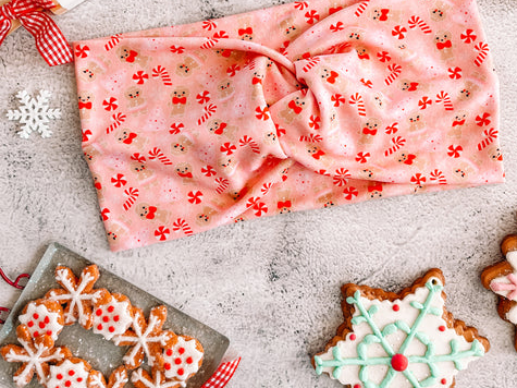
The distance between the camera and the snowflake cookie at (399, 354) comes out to 450 mm.
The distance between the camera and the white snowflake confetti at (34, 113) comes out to 447 mm.
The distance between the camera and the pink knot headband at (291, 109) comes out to 435 mm.
